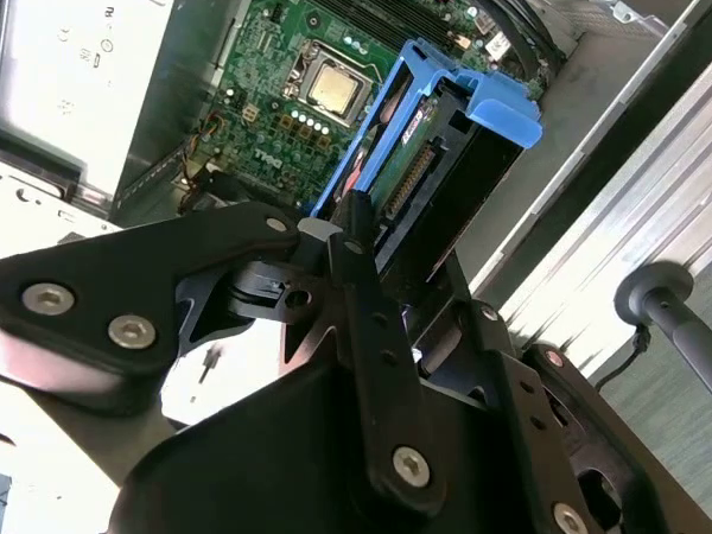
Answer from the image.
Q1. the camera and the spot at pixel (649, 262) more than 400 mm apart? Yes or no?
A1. Yes

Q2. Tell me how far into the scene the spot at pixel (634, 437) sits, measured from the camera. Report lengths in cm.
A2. 10 cm

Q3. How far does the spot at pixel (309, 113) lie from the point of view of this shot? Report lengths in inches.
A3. 16 in

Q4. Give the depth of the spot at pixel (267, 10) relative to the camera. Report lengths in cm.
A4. 36 cm

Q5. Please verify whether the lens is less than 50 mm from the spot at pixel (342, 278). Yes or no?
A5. No

